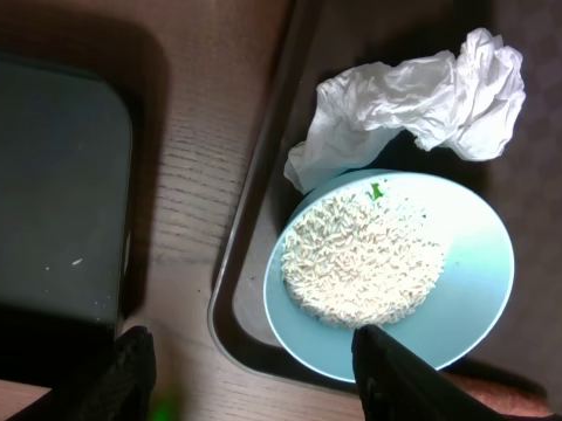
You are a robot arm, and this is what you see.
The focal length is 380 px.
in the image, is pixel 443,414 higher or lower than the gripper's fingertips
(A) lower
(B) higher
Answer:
A
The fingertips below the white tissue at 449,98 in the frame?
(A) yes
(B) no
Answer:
A
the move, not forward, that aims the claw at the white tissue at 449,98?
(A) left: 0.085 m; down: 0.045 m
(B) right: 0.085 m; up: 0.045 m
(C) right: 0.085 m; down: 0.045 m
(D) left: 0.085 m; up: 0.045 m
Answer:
B
